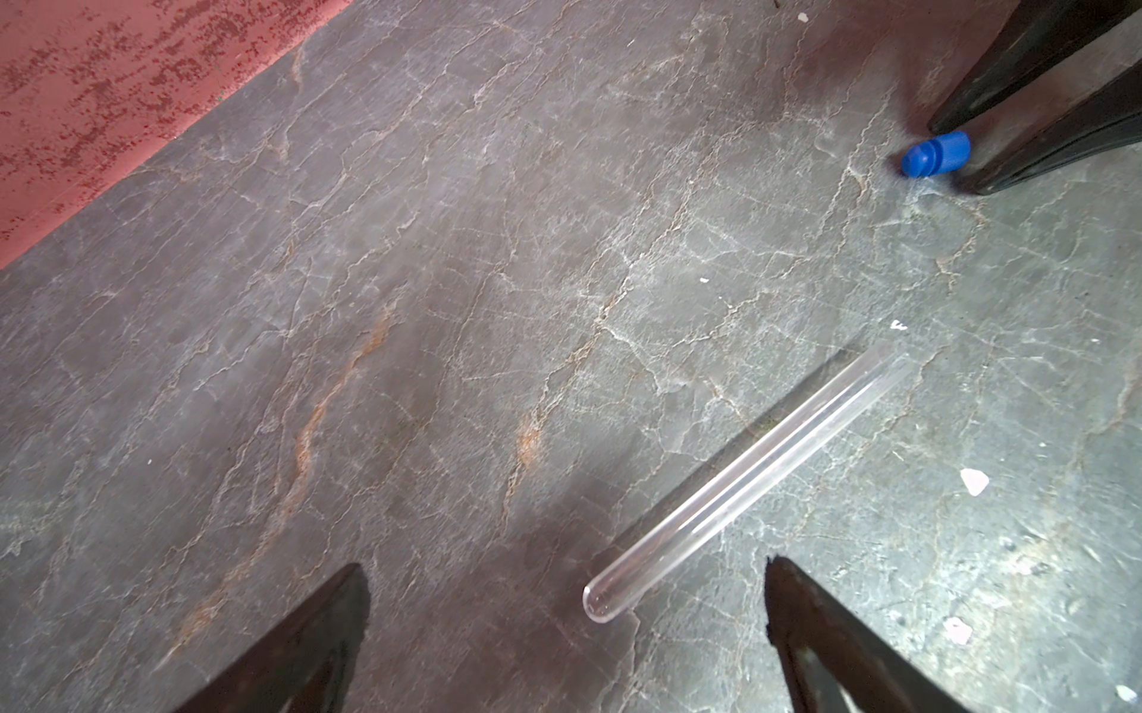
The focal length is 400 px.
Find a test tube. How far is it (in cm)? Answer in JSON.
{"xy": [878, 369], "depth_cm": 15.9}
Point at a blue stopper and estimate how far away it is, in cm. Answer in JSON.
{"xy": [941, 154], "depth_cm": 17.7}
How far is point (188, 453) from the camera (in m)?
0.207
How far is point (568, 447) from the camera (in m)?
0.176
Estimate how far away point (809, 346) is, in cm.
17.3
